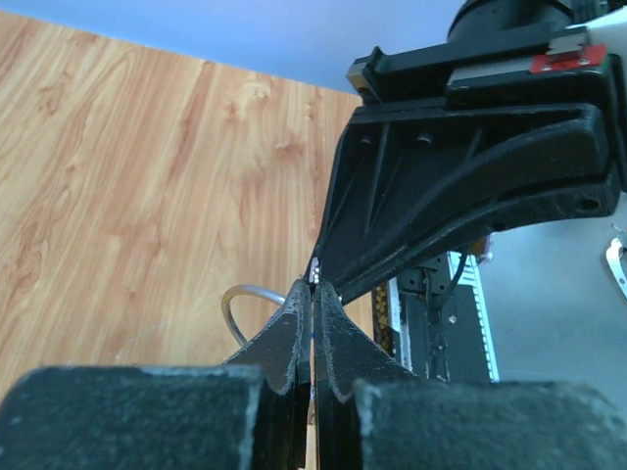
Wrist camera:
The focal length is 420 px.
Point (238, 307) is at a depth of 17.8 in.
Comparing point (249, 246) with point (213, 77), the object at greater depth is point (213, 77).
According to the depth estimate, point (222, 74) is 25.9 in from the camera.
